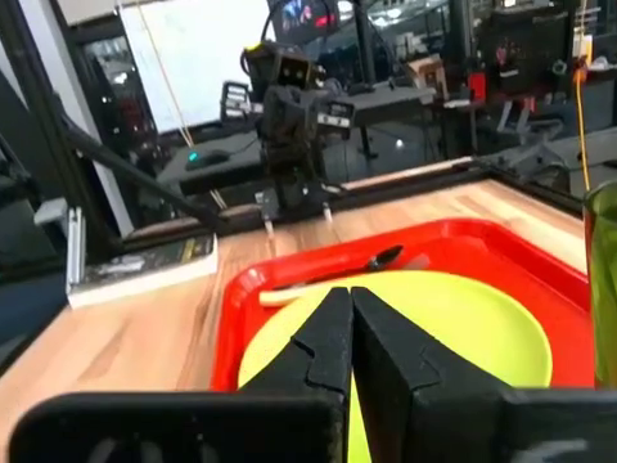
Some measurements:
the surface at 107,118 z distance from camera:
352.9 cm
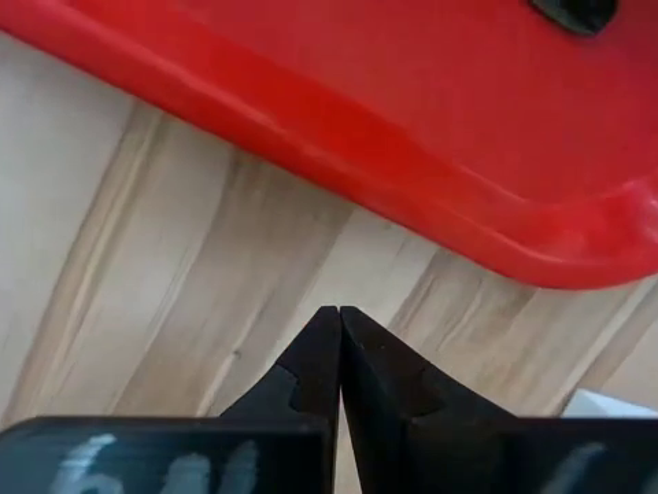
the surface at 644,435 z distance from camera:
3.7 cm
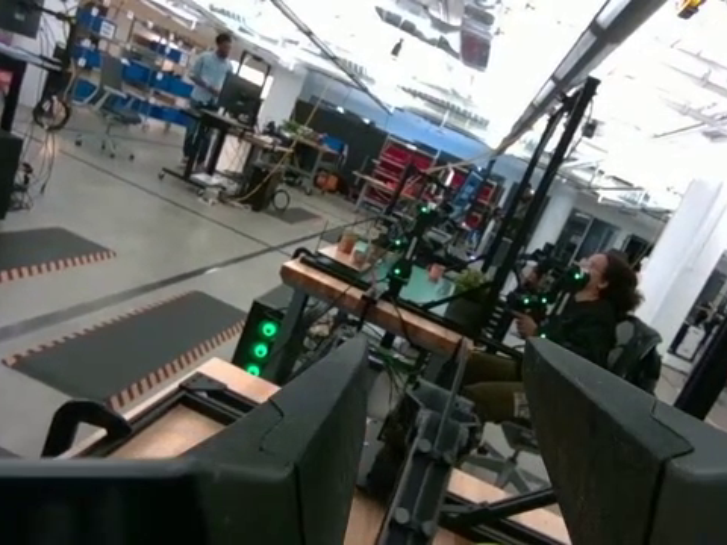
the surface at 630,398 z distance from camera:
7.3 cm
